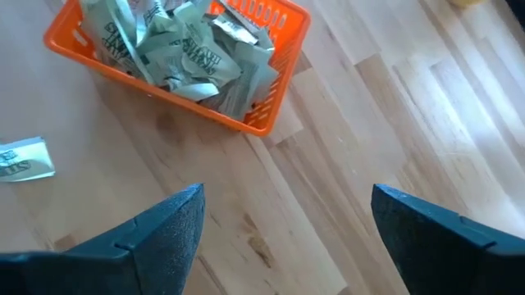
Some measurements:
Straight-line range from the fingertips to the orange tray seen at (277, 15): 16.6 cm.
